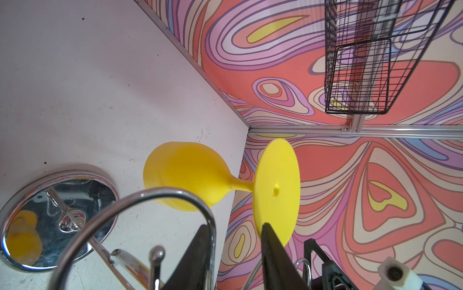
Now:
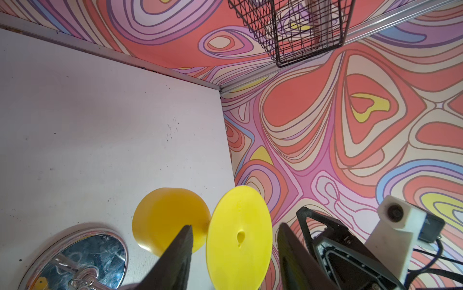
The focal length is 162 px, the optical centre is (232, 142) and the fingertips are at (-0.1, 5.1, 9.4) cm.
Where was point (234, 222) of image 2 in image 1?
[274, 176]
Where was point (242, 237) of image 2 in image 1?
[277, 192]
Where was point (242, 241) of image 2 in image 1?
[276, 195]
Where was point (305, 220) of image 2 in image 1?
[311, 250]
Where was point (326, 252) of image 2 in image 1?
[333, 277]
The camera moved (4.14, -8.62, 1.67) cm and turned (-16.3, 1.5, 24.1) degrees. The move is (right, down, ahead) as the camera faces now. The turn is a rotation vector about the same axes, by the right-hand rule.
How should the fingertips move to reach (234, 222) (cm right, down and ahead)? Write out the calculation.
In image 1: (274, 176)
Lens distortion: small
With the camera's turn undone = (274, 176) rotated by (16.3, -1.5, -24.1) degrees = (270, 112)
Parallax in y = 112 - 222 = -110 px
Pixels from centre = 112 - 142 = -30 px
Depth = (focal length * move down - pixels from centre * move ahead) / parallax = (162 * (-8.62) - (-30) * 1.67) / (-110) = (-1396.44 - (-50.1)) / (-110) = -1346.34 / (-110) = 12.2 cm
Right of the camera ≈ 0.1 cm
Down from the camera ≈ 5.6 cm
Offset = (right, down, depth) - fingertips = (0.1, 5.6, 12.2) - (-0.1, 5.1, 9.4) = (0.2, 0.5, 2.8) cm
If I closed now, would that point be between the fingertips? no
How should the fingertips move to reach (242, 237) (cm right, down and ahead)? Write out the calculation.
In image 1: (277, 192)
Lens distortion: small
With the camera's turn undone = (277, 192) rotated by (16.3, -1.5, -24.1) degrees = (278, 125)
Parallax in y = 125 - 237 = -112 px
Pixels from centre = 125 - 142 = -17 px
Depth = (focal length * move down - pixels from centre * move ahead) / parallax = (162 * (-8.62) - (-17) * 1.67) / (-112) = (-1396.44 - (-28.39)) / (-112) = -1368.05 / (-112) = 12.2 cm
Right of the camera ≈ 0.7 cm
Down from the camera ≈ 6.6 cm
Offset = (right, down, depth) - fingertips = (0.7, 6.6, 12.2) - (-0.1, 5.1, 9.4) = (0.8, 1.5, 2.8) cm
If I closed now, would that point be between the fingertips? no
